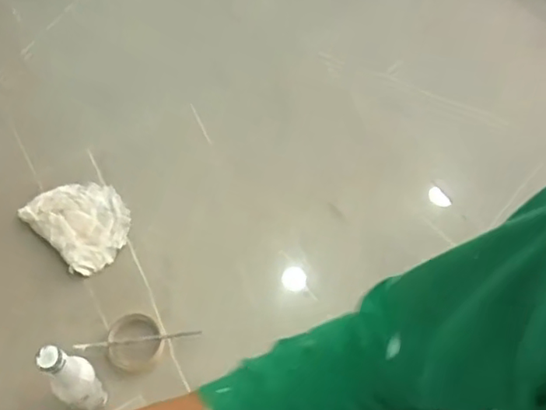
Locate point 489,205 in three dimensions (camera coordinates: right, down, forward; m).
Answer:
(0.441, 0.000, 1.216)

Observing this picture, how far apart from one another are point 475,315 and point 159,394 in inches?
25.09

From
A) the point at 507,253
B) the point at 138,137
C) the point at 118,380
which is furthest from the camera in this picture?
the point at 138,137

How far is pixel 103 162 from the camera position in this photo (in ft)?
3.494

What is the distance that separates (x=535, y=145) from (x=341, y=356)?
93.4 cm

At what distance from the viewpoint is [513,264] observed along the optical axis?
0.277 meters

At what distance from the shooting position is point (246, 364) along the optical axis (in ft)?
1.560

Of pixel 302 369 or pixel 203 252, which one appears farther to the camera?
pixel 203 252

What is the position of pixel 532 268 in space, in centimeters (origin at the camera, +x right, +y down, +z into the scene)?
(11.7, 2.8, 27.0)

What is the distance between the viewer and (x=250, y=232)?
100.5 centimetres

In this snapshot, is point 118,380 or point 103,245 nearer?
point 118,380

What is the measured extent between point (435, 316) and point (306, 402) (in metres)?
0.149

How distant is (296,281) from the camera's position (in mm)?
950

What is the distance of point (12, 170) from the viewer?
1271mm

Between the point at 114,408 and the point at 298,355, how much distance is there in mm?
477

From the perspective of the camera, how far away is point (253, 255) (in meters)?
0.978

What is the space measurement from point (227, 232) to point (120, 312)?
0.218 meters

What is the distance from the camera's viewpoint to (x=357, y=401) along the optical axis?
0.456 meters

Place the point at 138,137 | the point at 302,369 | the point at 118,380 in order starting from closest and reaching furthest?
the point at 302,369 < the point at 118,380 < the point at 138,137

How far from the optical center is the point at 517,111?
3.924ft

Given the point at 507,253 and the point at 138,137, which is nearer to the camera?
the point at 507,253

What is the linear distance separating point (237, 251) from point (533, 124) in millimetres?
670

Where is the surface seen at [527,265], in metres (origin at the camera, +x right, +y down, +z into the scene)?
(0.115, 0.027, 0.271)
